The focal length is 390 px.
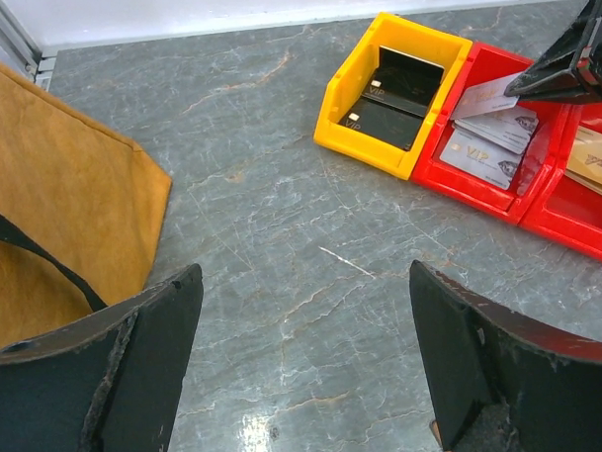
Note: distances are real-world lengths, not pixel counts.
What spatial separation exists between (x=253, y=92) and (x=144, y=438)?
1.610 ft

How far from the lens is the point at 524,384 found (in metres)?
0.070

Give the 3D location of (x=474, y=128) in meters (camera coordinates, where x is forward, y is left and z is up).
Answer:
(0.457, -0.209, 0.118)

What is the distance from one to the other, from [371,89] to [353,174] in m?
0.123

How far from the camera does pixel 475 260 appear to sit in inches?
16.03

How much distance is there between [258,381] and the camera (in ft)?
1.197

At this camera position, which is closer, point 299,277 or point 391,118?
point 299,277

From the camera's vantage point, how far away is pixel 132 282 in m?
0.381

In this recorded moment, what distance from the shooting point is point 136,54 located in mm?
573

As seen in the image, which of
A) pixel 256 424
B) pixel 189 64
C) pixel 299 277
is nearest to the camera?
pixel 256 424

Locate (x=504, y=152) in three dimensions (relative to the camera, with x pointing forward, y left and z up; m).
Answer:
(0.451, -0.242, 0.087)

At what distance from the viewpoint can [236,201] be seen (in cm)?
45.4

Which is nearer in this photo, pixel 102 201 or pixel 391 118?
pixel 102 201

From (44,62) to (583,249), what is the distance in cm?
75.3

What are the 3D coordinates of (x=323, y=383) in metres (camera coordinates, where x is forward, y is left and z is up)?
(0.362, -0.021, -0.147)

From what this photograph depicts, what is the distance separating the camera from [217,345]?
0.381 metres

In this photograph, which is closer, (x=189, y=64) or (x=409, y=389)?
(x=409, y=389)

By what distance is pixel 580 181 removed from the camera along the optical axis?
43.0 cm

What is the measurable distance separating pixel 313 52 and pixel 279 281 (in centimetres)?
34.6

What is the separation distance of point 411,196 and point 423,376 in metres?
0.196

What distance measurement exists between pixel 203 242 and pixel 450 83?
0.323 meters

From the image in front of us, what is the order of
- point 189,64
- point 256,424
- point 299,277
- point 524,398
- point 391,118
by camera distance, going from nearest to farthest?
point 524,398 < point 256,424 < point 299,277 < point 391,118 < point 189,64

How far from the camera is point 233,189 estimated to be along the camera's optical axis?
461 mm
